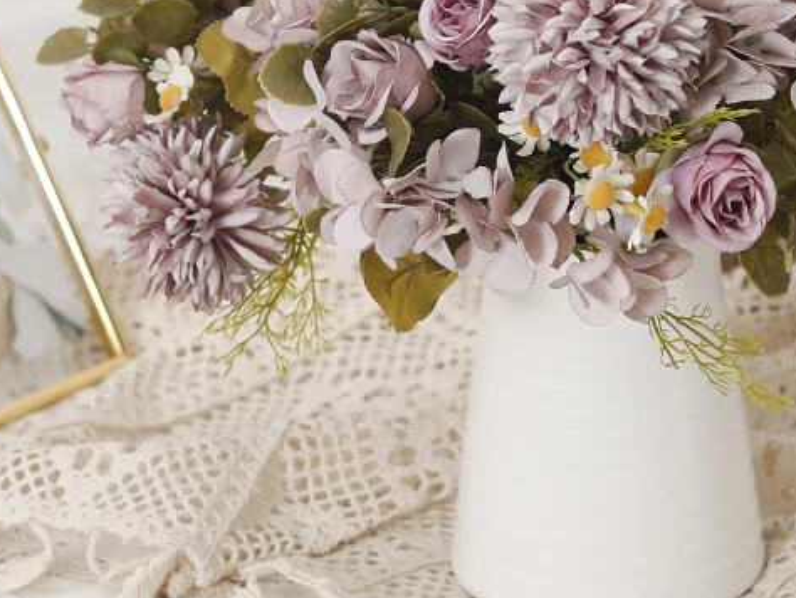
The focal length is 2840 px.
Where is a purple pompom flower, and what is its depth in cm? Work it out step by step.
Pixel: (595, 42)
Opposite edges: (494, 17), (697, 68)
Span in pixels = √((697 - 494)² + (68 - 17)²) = 209 px
Physical span ≈ 7.1 cm
Depth = focal length × physical span / span in pixels = 2840 × 7.1 / 209 = 96.5 cm
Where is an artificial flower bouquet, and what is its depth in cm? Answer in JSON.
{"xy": [553, 46], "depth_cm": 95.3}
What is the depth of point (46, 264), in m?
1.284
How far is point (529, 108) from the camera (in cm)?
96.1
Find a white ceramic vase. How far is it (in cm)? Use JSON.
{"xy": [602, 471], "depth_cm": 108.3}
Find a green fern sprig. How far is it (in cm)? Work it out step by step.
Pixel: (712, 353)
Opposite edges: (650, 316), (790, 403)
Span in pixels = √((790 - 650)² + (403 - 316)²) = 165 px
Physical span ≈ 6.1 cm
Depth = focal length × physical span / span in pixels = 2840 × 6.1 / 165 = 105.0 cm
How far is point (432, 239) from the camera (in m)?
0.990
